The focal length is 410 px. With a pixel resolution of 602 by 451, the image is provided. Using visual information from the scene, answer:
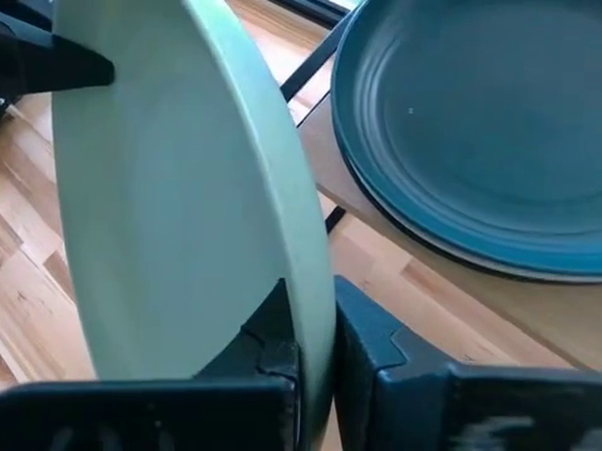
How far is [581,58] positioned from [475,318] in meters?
0.205

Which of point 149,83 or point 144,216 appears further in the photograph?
point 144,216

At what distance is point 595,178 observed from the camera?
190 millimetres

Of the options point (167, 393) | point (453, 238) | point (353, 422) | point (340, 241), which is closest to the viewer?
point (167, 393)

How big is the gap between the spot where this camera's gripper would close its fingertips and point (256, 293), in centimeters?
2.3

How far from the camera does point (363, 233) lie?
38.0 centimetres

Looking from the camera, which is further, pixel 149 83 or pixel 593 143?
pixel 593 143

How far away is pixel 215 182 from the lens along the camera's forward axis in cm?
13.6

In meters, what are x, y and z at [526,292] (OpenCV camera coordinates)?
(0.107, 0.032, 0.202)

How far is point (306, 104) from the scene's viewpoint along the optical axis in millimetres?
439

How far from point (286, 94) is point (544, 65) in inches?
5.22

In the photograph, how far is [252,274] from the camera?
126 millimetres

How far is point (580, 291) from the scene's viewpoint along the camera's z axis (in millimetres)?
198

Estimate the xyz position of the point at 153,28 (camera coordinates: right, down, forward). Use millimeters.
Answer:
(-52, -69, 139)

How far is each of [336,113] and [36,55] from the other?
0.138m

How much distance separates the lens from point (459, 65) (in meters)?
0.227

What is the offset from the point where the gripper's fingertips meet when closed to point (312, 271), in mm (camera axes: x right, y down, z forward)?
(-1, -10, -33)

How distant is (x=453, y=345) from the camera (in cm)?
33.5

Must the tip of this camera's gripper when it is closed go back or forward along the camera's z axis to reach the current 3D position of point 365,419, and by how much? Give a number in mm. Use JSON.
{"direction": "back", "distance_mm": 45}

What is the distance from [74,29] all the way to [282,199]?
15.4 cm

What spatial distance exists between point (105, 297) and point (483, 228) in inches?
7.27

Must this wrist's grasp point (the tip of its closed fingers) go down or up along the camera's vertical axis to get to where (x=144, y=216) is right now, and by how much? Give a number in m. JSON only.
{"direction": "up", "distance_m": 0.023}

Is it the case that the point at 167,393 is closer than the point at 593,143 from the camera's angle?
Yes

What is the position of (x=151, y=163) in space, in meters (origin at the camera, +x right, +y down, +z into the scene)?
(-0.064, -0.026, 0.169)

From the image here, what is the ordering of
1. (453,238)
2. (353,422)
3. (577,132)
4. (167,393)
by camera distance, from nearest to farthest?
(167,393) < (353,422) < (453,238) < (577,132)

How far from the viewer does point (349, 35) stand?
0.225m

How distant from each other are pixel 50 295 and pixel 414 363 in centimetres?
44.2
